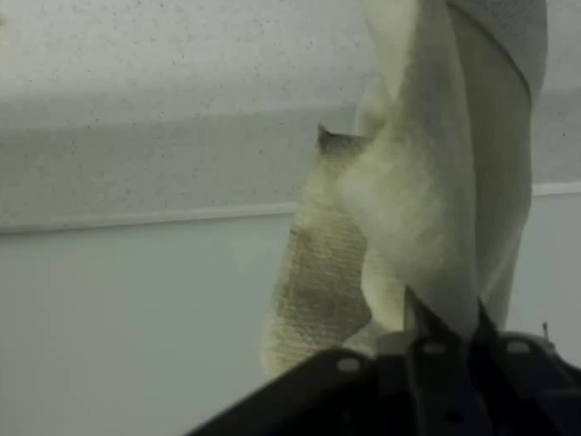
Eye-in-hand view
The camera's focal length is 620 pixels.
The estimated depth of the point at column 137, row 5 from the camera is 451 millimetres.
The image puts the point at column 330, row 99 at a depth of 526 millimetres.
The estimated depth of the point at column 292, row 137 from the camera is 523 millimetres.
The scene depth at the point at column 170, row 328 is 473 millimetres.
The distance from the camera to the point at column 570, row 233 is 479 millimetres.
